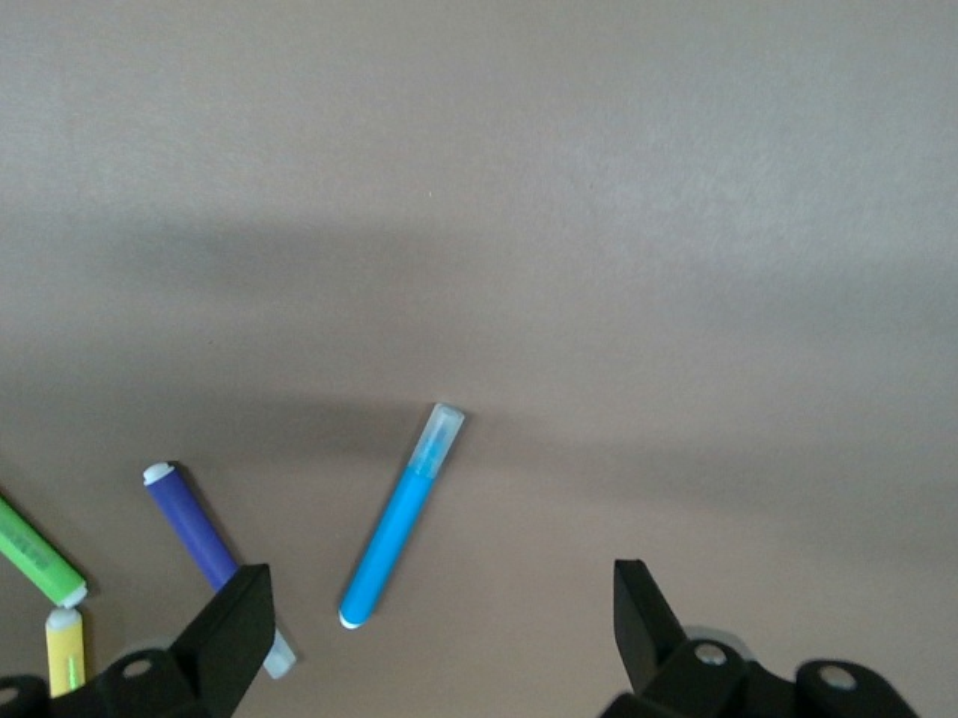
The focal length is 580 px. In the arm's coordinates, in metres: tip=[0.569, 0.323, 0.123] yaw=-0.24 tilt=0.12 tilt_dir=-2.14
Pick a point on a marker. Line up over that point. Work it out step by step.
Marker: at (443, 425)
Spot straight below the gripper: (467, 422)
Offset right in the image ≈ -0.011 m
Offset up in the image ≈ 0.000 m
Image right, in the arm's axes = (cos(yaw), sin(yaw)) = (cos(-0.24), sin(-0.24)) = (0.971, -0.238)
Image up, in the arm's axes = (-sin(yaw), cos(yaw)) = (0.238, 0.971)
Move = offset right × image right + offset up × image up = -0.011 × (0.971, -0.238) + 0.000 × (0.238, 0.971) = (-0.011, 0.003) m
Goal = tip + move = (0.569, 0.323) + (-0.011, 0.003) = (0.558, 0.326) m
Length of the move = √((-0.011)² + 0.003²) = 0.011 m
Lined up already (within 0.02 m)? 0.011 < 0.02, so yes
